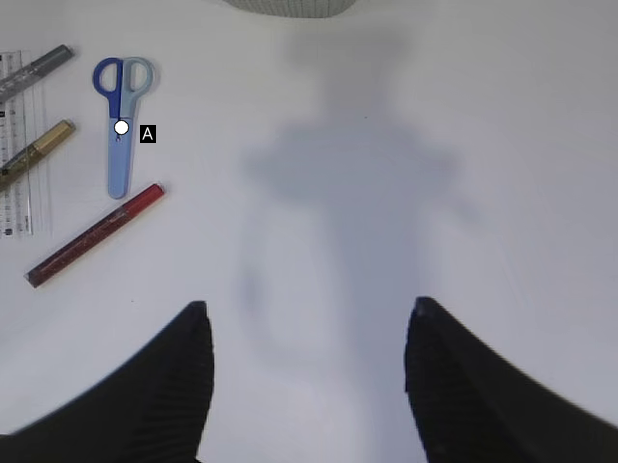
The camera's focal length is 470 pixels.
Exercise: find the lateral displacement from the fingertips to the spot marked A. Left 152 millimetres.
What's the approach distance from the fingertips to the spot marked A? 305 millimetres.
